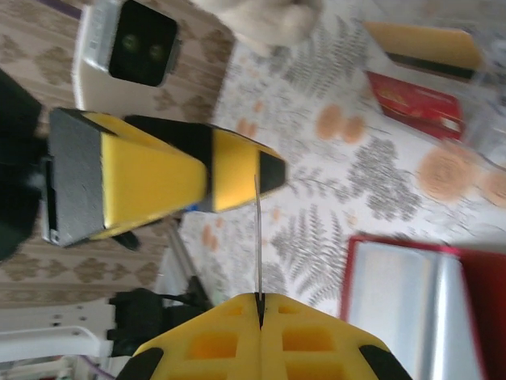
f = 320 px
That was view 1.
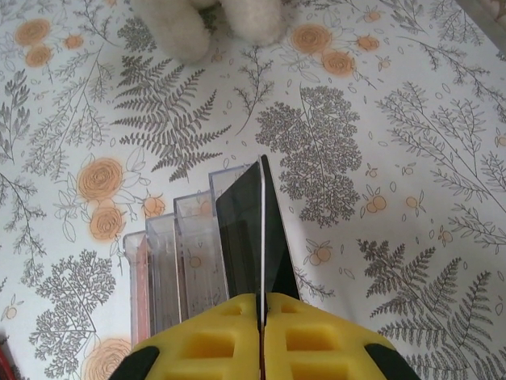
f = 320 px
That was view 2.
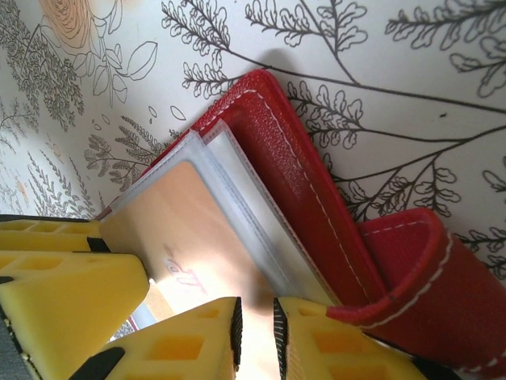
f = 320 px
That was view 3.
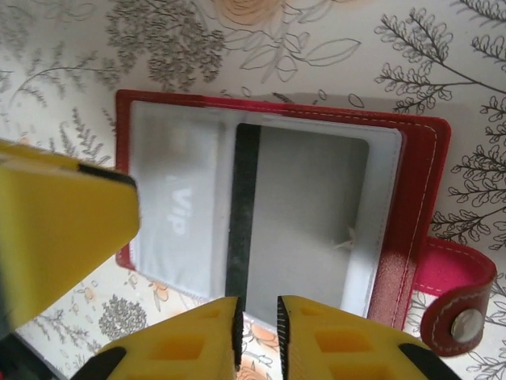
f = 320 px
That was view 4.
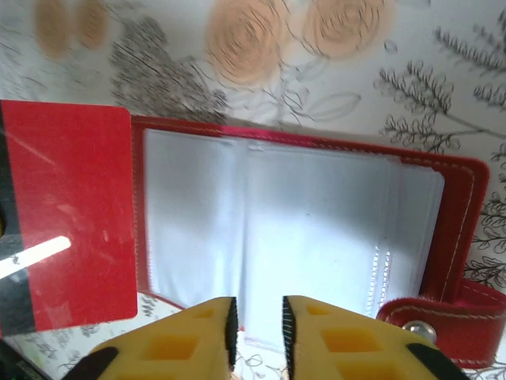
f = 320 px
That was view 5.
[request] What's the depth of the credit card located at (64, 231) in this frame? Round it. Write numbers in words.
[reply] Eleven centimetres
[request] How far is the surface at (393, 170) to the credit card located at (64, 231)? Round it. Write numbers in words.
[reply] Twelve centimetres
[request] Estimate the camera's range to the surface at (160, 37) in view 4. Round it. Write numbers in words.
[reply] Sixteen centimetres
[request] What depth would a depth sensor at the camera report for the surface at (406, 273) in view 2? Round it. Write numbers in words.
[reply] Twenty-two centimetres
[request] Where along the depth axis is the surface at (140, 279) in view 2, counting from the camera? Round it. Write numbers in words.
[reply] Twenty-three centimetres
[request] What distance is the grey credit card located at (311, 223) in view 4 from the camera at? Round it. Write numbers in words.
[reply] Twelve centimetres
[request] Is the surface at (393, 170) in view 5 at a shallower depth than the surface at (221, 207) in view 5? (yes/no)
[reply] Yes
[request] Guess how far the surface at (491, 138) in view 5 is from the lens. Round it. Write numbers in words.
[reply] Ten centimetres
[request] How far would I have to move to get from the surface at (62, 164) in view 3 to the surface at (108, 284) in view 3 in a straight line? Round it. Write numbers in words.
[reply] Eleven centimetres
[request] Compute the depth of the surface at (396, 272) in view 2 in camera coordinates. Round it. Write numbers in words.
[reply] Twenty-two centimetres
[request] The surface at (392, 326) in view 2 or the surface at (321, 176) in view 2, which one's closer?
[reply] The surface at (392, 326) in view 2
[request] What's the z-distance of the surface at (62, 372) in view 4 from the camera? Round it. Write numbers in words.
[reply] Twenty-eight centimetres
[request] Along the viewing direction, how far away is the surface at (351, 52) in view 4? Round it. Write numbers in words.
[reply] Eleven centimetres
